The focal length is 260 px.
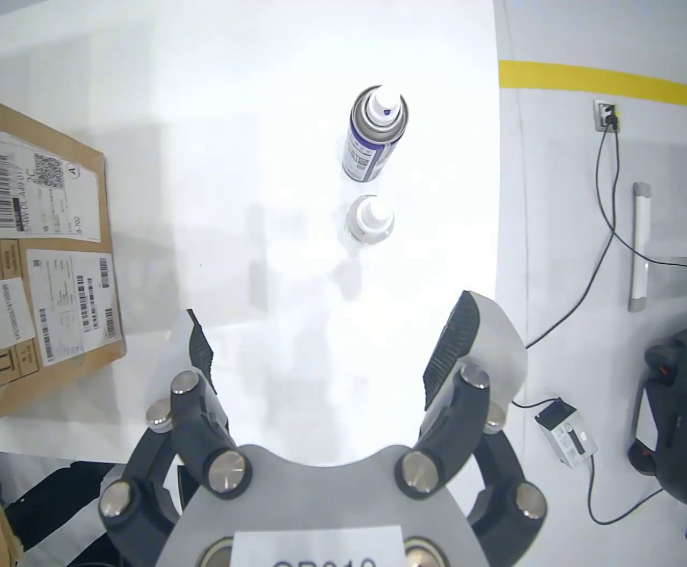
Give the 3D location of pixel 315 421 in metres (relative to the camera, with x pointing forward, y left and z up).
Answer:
(0.306, 0.023, -0.171)

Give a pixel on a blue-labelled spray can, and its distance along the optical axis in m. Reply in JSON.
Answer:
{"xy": [375, 134], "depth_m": 0.188}

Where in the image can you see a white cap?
[368, 218]

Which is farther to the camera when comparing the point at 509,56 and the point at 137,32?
the point at 509,56

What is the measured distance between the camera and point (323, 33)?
0.880 ft

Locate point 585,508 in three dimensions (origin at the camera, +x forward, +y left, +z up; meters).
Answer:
(0.976, -1.090, -0.999)

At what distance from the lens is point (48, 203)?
21.0cm

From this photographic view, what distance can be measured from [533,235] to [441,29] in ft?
2.764

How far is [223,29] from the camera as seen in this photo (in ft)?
0.872

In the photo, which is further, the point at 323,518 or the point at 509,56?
the point at 509,56

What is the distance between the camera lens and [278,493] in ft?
0.181

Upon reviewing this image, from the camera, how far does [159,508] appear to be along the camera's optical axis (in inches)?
2.51

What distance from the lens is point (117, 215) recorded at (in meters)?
0.283

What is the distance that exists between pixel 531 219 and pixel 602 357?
1.959 feet

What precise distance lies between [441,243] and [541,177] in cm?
89.5

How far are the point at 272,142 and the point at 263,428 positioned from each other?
32.7 cm

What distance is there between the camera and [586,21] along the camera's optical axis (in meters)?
0.860

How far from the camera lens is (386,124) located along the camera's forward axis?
7.23 inches

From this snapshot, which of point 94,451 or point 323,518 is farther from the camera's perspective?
point 94,451
